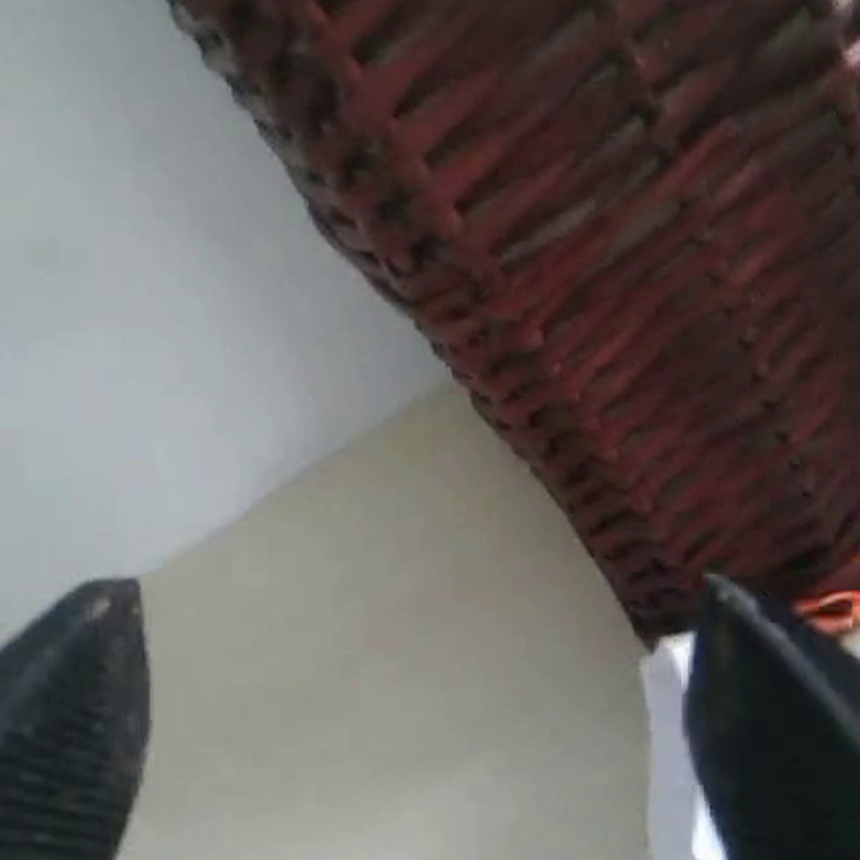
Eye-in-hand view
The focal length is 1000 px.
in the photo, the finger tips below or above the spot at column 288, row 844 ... Above.
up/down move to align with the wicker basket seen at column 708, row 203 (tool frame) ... Up: 0.03 m.
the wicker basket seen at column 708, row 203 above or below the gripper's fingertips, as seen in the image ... Above.
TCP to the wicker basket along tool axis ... 0.15 m.
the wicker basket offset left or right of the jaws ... Right: 0.07 m.
